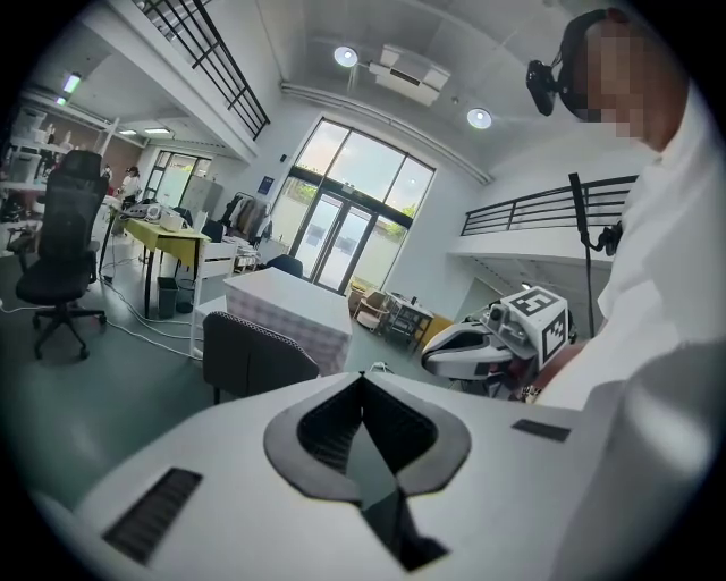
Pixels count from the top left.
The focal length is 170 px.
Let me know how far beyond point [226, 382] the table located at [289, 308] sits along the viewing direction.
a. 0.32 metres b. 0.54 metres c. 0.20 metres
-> a. 0.32 metres
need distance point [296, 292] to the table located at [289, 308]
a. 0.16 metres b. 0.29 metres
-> b. 0.29 metres
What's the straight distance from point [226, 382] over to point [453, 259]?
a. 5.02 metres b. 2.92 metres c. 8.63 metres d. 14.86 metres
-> a. 5.02 metres
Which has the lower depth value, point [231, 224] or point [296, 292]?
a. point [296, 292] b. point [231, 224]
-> a. point [296, 292]
